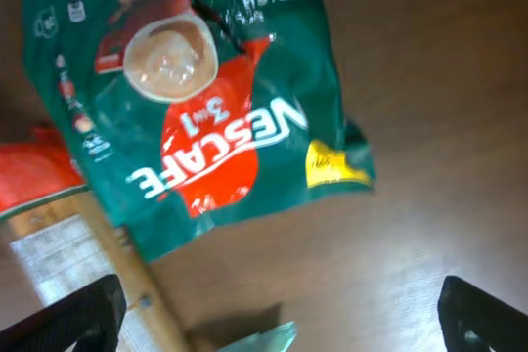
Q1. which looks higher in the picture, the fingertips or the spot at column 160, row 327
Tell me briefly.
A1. The fingertips are higher in the picture.

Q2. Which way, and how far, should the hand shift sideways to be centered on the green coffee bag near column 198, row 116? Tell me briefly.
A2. Best guess: 5.4cm left.

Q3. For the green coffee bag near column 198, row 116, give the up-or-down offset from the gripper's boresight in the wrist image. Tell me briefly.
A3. Nudge it 2.1cm up.

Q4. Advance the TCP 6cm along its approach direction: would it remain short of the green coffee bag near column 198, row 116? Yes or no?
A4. yes

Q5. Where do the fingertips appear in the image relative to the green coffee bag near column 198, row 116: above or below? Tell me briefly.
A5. In the image, the fingertips are below the green coffee bag near column 198, row 116.

